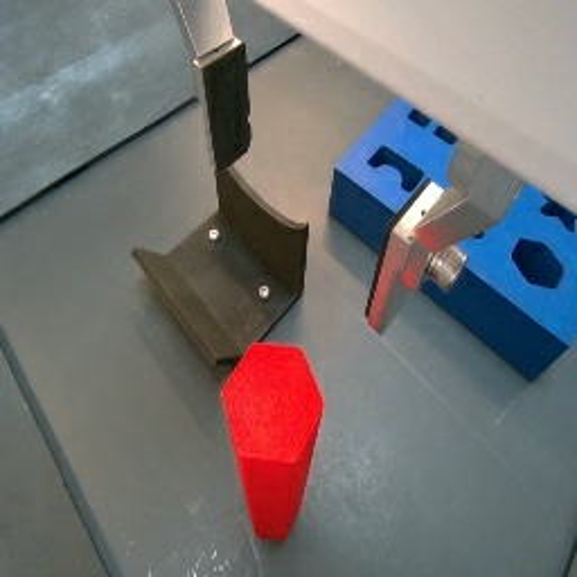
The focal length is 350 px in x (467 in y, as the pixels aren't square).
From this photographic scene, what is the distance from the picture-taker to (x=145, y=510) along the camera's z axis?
0.257m

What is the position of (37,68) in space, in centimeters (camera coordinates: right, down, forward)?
(-27.4, -18.5, 39.0)

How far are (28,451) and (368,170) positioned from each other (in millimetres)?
339

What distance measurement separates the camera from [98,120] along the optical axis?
0.420m

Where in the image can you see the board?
(517, 305)

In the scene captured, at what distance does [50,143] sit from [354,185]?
0.342 metres

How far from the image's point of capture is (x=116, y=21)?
42.9 centimetres

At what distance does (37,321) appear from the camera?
1.068 ft

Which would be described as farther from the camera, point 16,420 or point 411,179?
point 411,179

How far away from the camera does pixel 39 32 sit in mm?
392

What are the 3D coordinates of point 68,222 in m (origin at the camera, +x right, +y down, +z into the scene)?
(-0.233, -0.054, 0.381)

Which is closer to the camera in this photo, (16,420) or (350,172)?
(16,420)

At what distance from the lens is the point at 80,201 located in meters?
0.394

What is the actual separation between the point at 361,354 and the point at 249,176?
0.680 feet

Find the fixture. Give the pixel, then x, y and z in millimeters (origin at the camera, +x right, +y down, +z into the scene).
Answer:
[226, 282], at (-54, -4, 340)

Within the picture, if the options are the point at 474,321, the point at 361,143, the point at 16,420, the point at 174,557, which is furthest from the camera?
the point at 361,143

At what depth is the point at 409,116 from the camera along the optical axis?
1.303ft

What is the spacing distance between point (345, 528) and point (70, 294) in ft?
0.965

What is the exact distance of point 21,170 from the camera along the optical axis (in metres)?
0.384
